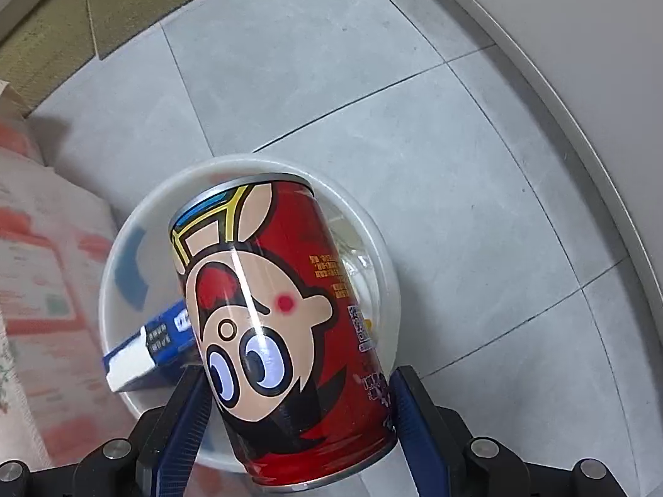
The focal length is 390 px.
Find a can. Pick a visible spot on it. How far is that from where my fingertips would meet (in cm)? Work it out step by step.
Where the fingertips would meet: at (304, 381), depth ≈ 12.9 cm
Can: at (300, 390), depth ≈ 9.4 cm
Forward = object depth - fingertip depth = 9.4 - 12.9 = -3.5 cm
Right of the fingertips ≈ -0.1 cm
Down from the fingertips ≈ -0.8 cm
Straight-line distance = √(forward² + right² + down²) = √((-3.5)² + (-0.1)² + (-0.8)²) = 3.6 cm
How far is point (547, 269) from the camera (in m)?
0.34
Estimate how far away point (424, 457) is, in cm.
8.2
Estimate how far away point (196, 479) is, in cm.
28.2
